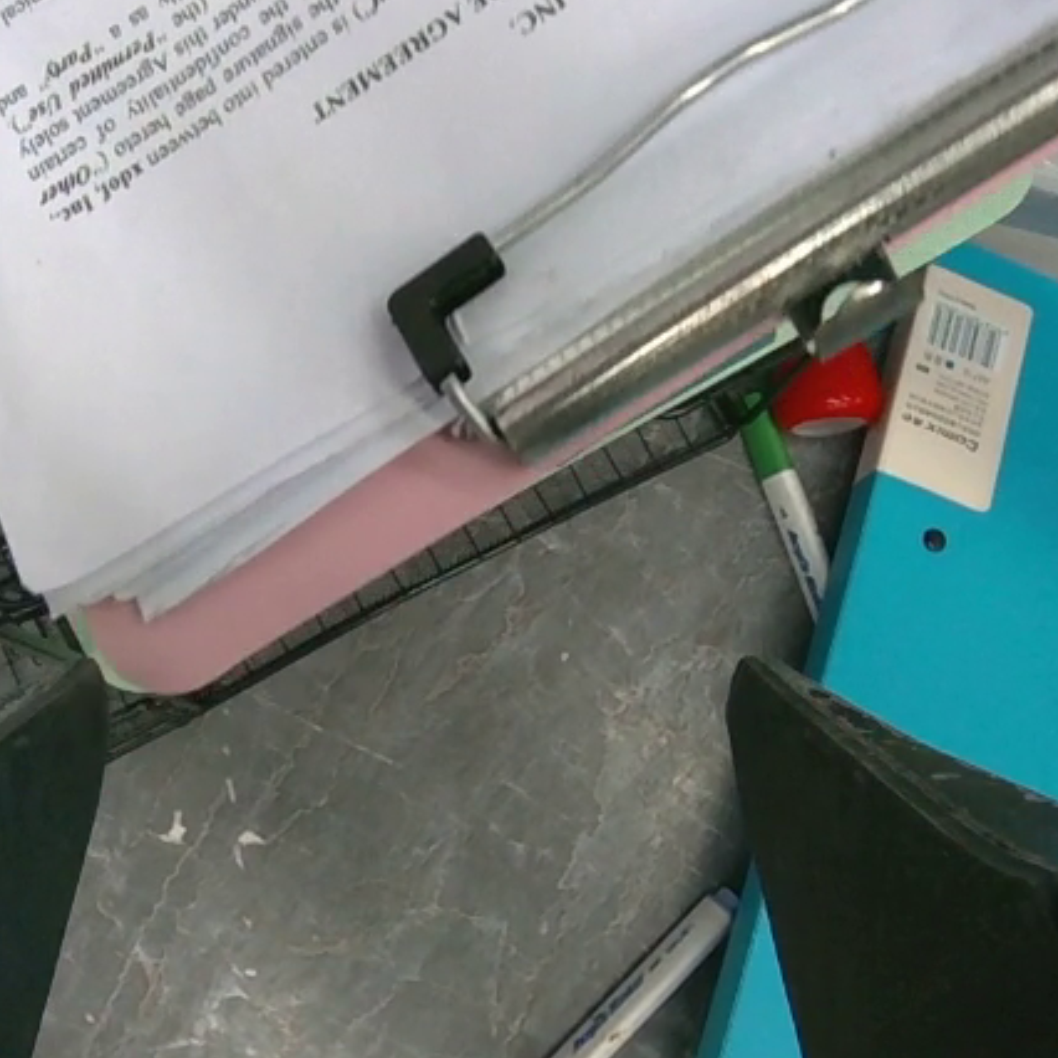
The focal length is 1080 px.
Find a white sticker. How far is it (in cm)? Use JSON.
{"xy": [937, 445], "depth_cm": 35.9}
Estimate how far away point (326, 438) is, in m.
0.151
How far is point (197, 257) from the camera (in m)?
0.160
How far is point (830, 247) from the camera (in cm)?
12.6
